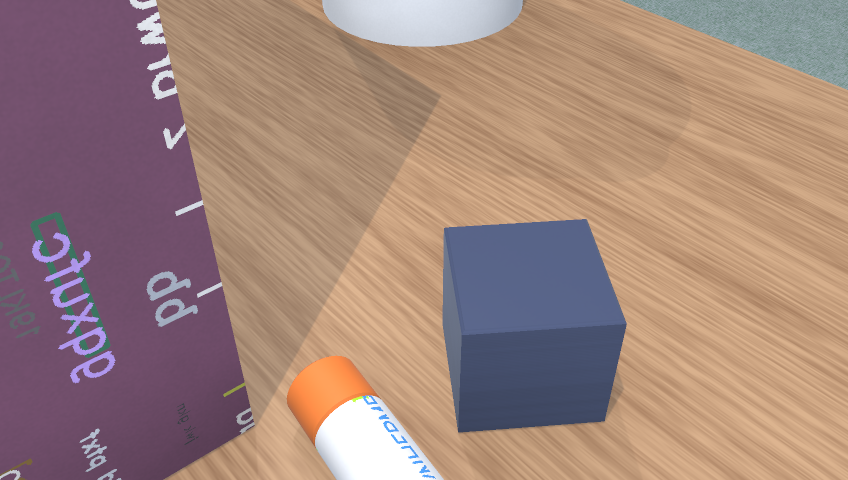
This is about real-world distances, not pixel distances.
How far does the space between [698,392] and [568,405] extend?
35mm

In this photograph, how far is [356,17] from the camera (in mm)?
324

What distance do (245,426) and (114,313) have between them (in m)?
0.051

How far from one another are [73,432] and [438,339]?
0.088 meters

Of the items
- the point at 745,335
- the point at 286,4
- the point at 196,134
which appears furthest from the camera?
the point at 286,4

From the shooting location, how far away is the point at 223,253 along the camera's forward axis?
0.750 ft

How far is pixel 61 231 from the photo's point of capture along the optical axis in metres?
0.126

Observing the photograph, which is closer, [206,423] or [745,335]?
[206,423]

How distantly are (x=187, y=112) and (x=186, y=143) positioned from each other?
16.3 centimetres

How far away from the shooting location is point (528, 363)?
6.59 inches

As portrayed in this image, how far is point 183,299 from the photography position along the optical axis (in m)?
0.149

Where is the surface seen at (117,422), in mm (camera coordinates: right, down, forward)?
(-59, 35, 155)

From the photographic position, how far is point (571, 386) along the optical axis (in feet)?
0.570

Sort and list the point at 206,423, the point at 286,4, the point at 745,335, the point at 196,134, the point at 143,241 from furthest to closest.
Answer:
1. the point at 286,4
2. the point at 196,134
3. the point at 745,335
4. the point at 206,423
5. the point at 143,241

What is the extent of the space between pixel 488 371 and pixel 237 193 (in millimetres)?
116

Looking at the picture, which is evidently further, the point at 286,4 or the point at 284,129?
the point at 286,4

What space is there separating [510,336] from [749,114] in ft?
0.550

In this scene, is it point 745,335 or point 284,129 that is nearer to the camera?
point 745,335

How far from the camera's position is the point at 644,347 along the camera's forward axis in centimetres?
20.1

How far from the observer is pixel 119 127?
0.123 meters

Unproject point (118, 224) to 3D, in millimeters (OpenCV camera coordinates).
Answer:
(-50, -3, 132)

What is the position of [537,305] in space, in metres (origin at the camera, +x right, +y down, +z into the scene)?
(0.023, 0.013, 0.165)

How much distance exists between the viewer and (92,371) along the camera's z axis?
145 mm
